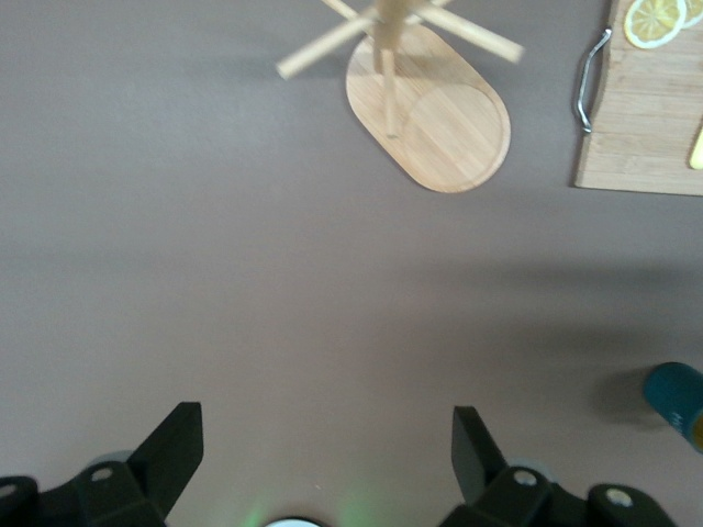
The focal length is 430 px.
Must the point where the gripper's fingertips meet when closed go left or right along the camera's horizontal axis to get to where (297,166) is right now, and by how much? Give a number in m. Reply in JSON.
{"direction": "left", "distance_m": 0.063}

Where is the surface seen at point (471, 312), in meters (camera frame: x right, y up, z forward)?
(0.159, -0.060, 0.581)

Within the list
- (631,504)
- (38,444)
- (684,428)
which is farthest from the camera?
(38,444)

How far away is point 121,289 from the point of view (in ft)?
1.938

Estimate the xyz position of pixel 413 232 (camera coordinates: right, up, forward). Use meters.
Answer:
(0.076, 0.047, 0.554)

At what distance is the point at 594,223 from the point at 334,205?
33.5cm

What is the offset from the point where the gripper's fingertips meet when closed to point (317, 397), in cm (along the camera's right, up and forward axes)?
(-4.4, -12.9, 46.2)

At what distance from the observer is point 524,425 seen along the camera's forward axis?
626 mm

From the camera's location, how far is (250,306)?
59.1 centimetres

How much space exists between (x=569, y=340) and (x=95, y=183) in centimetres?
67.2

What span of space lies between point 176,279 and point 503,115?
0.472 m

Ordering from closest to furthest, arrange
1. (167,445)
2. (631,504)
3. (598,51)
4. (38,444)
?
1. (631,504)
2. (167,445)
3. (598,51)
4. (38,444)

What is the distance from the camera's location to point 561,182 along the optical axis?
1.739 ft

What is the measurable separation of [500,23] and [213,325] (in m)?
0.528

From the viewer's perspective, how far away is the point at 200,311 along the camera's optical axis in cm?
59.5

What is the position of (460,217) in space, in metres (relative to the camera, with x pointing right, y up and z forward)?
(0.136, 0.065, 0.547)

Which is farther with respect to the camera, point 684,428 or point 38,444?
point 38,444

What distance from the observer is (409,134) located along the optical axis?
0.511 m

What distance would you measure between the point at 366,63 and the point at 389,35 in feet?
0.578

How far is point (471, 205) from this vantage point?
54.2 centimetres

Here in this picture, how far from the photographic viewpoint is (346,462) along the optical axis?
656 mm

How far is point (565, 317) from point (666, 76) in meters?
0.309

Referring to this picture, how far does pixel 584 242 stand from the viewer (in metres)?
0.549

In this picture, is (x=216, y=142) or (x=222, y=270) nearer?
(x=216, y=142)

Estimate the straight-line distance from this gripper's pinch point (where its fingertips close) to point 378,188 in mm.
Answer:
413

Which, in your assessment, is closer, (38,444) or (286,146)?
(286,146)

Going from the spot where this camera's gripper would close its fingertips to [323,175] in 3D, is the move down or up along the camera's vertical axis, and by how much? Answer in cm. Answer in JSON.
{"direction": "up", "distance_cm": 18.0}
